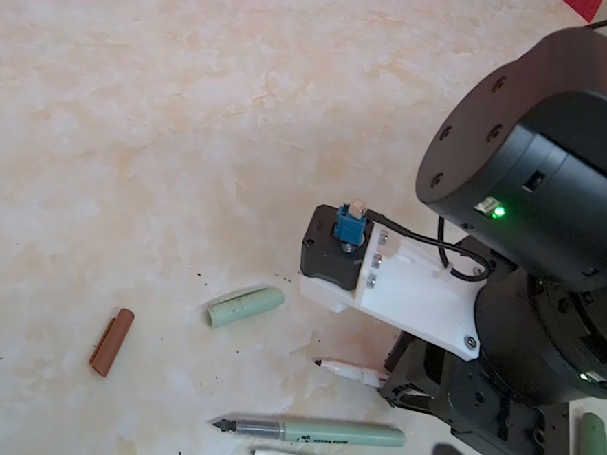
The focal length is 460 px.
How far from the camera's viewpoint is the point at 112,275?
1.023 feet

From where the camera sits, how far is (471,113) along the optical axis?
7.49 inches

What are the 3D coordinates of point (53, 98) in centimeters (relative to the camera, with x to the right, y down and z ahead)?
(-22.4, -10.8, 37.1)

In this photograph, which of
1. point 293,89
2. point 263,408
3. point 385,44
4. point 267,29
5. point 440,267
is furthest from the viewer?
point 385,44

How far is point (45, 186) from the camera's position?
327 mm

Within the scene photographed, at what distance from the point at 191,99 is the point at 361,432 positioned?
297 millimetres

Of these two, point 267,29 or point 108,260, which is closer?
point 108,260

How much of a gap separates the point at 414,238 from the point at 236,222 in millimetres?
154

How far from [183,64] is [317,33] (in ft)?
0.580

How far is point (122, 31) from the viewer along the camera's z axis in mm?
443

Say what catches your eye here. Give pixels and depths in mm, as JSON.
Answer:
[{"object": "brown cap", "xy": [112, 341], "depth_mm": 282}]

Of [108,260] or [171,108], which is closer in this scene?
[108,260]

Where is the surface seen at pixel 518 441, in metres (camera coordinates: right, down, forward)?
(0.094, 0.091, 0.245)

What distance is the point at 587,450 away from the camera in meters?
0.366

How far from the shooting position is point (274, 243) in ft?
1.225

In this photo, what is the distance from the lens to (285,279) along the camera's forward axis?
0.360 metres

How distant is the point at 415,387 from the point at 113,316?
19.1 cm

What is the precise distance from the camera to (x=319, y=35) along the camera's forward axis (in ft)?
1.780
